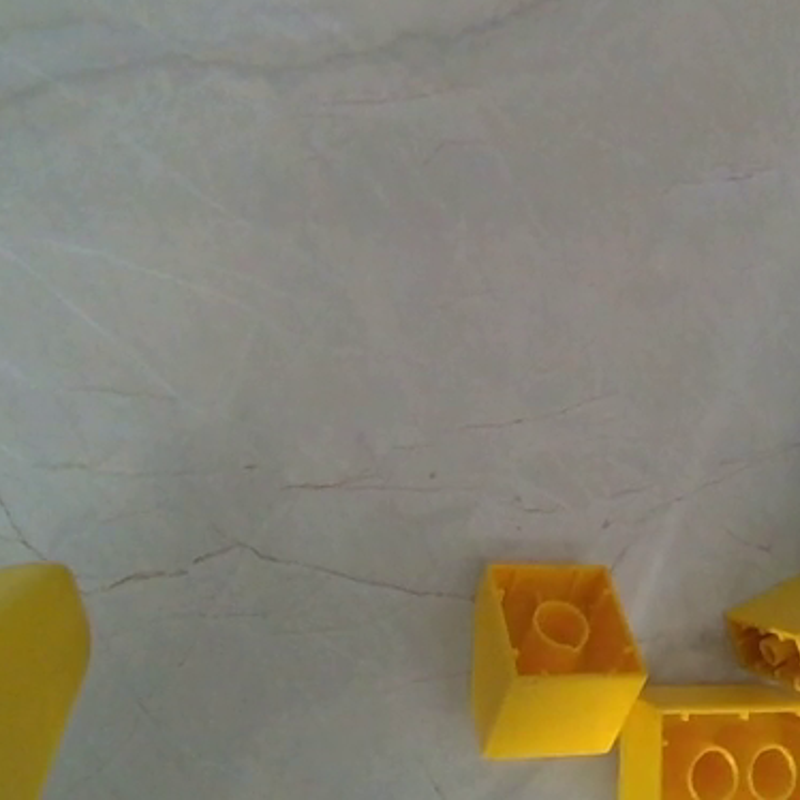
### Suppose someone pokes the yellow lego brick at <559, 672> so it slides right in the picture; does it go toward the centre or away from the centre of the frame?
away from the centre

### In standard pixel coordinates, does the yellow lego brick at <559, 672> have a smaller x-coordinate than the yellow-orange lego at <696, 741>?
yes

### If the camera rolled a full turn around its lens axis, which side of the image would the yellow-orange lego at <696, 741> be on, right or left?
right

